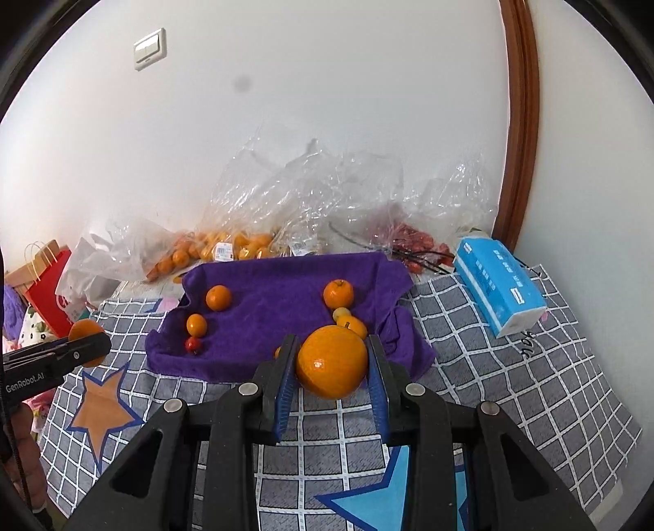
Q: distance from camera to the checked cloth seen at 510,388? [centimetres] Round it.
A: around 22 centimetres
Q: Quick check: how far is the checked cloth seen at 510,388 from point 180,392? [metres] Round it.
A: around 0.41 metres
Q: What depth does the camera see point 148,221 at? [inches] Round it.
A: around 16 inches
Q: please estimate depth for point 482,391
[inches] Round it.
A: around 9 inches
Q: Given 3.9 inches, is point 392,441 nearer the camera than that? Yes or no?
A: yes
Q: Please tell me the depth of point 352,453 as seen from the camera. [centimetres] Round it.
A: around 21 centimetres
